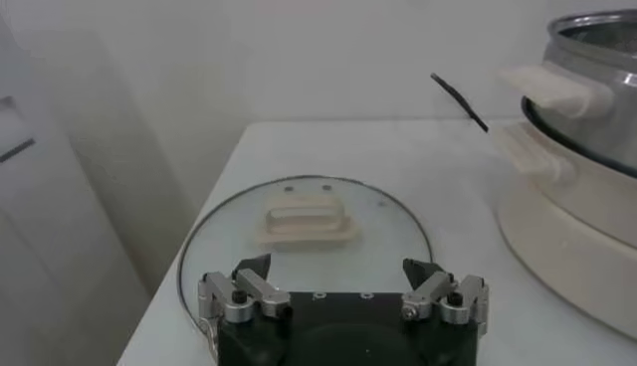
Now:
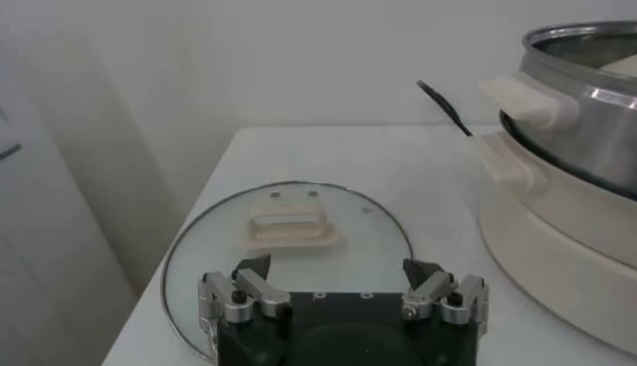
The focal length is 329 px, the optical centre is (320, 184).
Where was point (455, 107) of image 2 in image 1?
[468, 102]
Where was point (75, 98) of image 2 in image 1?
[86, 93]
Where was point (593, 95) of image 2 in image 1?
[626, 81]
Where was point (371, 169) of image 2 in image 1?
[385, 163]
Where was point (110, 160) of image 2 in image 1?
[121, 155]
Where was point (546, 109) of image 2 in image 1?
[577, 97]
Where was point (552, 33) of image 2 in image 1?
[577, 21]
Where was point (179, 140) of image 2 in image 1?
[190, 135]
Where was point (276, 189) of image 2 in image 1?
[290, 183]
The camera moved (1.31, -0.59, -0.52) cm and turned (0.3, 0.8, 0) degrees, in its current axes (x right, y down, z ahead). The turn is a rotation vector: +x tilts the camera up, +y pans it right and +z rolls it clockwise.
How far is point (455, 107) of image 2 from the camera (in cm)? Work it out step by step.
Match in image 1: (468, 102)
Lens distortion: small
Without the rotation = (468, 102) rotated by (-0.3, -0.8, 0) degrees = (462, 104)
Parallax in x = 462 - 455 = 7 px, too small to triangulate
Estimated depth: about 65.4 cm
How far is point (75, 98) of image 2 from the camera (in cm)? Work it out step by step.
Match in image 1: (86, 93)
Lens distortion: small
Without the rotation = (86, 93) rotated by (-0.3, -0.8, 0) degrees = (79, 94)
Parallax in x = 79 - 75 = 4 px, too small to triangulate
Estimated depth: about 63.3 cm
